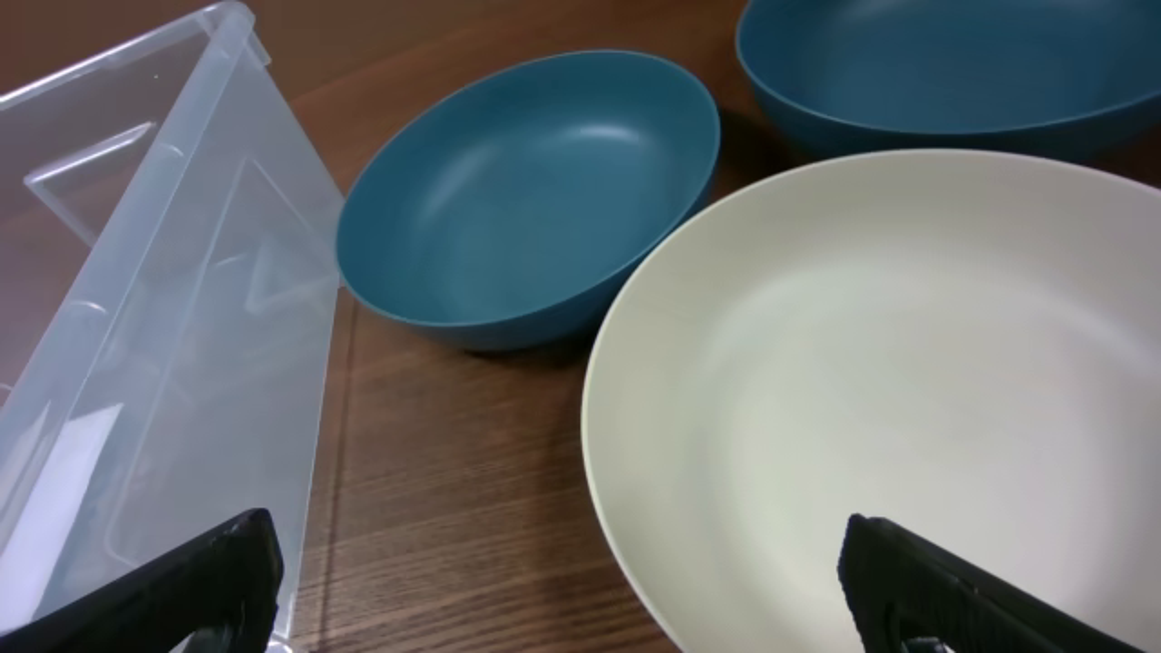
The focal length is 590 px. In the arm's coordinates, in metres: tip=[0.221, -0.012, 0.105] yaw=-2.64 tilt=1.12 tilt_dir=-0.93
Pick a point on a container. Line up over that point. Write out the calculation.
Container: pixel (171, 198)
Spot straight below the gripper: (653, 630)
Gap right in the image: about -0.149 m
Gap up in the image: about 0.130 m
Image right, in the arm's axes = (cos(yaw), sin(yaw)) = (cos(-2.64), sin(-2.64)) = (-0.877, -0.481)
Image up, in the arm's axes = (-sin(yaw), cos(yaw)) = (0.481, -0.877)
Move = gap right * image right + gap up * image up = -0.149 * (-0.877, -0.481) + 0.130 * (0.481, -0.877) = (0.193, -0.042) m
New position = tip + move = (0.221, -0.012) + (0.193, -0.042) = (0.414, -0.054) m
Distance to move = sqrt(0.193^2 + (-0.042)^2) = 0.198 m
Already lined up (within 0.02 m)? 0.198 >= 0.02, so no
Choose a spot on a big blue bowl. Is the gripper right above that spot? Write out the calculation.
Big blue bowl: pixel (526, 191)
Spot straight below the gripper: (653, 630)
Gap right in the image: about -0.066 m
Gap up in the image: about 0.248 m
Image right, in the arm's axes = (cos(yaw), sin(yaw)) = (cos(-2.64), sin(-2.64)) = (-0.877, -0.481)
Image up, in the arm's axes = (-sin(yaw), cos(yaw)) = (0.481, -0.877)
Move = gap right * image right + gap up * image up = -0.066 * (-0.877, -0.481) + 0.248 * (0.481, -0.877) = (0.177, -0.186) m
New position = tip + move = (0.221, -0.012) + (0.177, -0.186) = (0.398, -0.198) m
Distance to move = sqrt(0.177^2 + (-0.186)^2) = 0.257 m
Lined up (within 0.02 m)? 0.257 >= 0.02, so no
